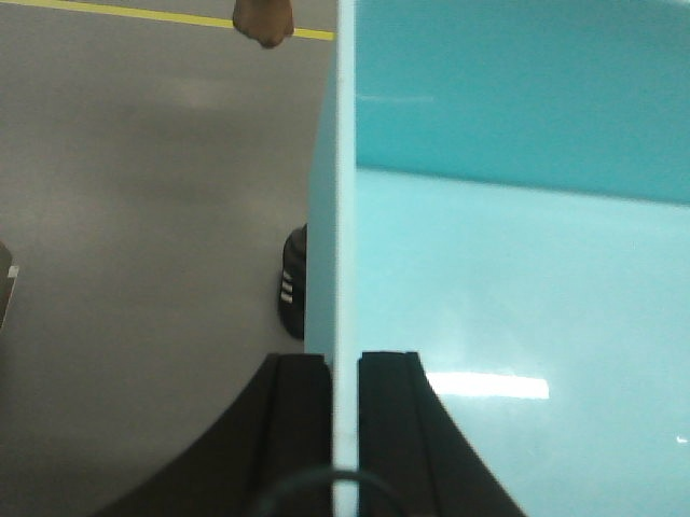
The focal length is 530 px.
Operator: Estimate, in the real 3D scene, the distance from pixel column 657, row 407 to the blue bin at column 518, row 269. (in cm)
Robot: 8.3 cm
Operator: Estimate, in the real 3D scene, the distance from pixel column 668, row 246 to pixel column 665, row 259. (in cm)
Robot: 0.7 cm
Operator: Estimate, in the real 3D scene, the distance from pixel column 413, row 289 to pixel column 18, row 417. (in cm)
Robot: 112.4 cm
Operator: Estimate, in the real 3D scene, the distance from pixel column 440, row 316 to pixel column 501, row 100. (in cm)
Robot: 9.3 cm
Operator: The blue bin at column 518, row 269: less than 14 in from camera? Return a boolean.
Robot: true
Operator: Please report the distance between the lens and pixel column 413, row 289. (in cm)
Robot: 22.7 cm
